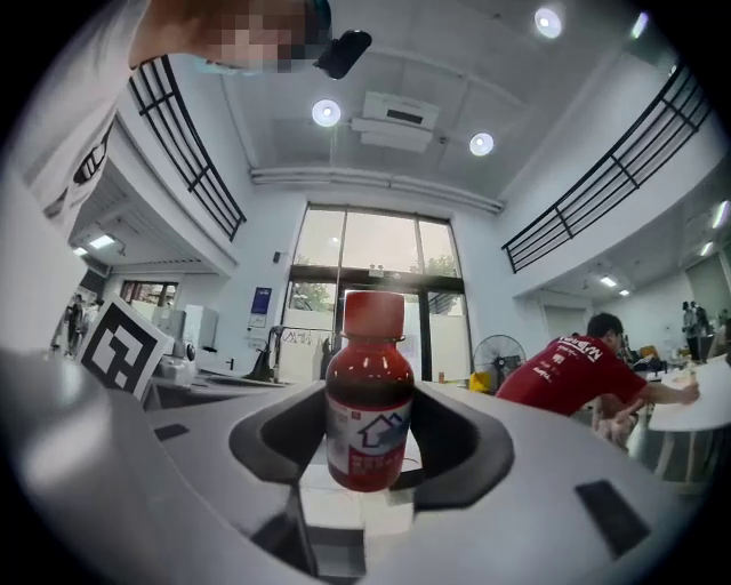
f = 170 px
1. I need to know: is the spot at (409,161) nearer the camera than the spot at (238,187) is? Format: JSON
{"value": false}
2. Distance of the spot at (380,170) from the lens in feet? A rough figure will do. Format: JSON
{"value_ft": 13}
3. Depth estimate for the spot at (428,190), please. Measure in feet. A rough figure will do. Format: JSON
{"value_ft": 11}
